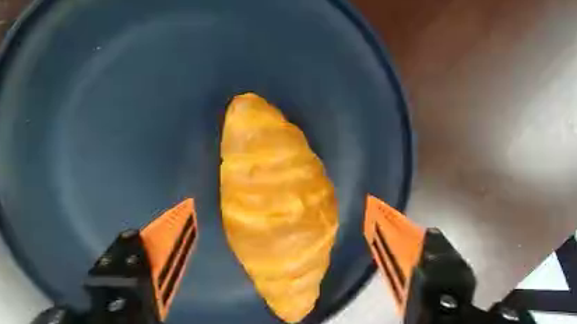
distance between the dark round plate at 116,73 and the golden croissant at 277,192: 11.9 centimeters
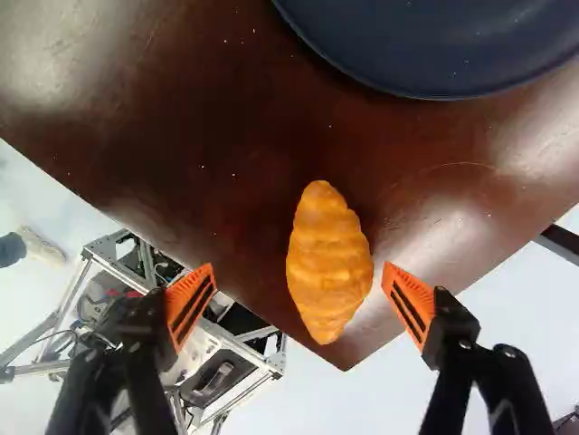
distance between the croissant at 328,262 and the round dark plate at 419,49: 14.5 centimeters
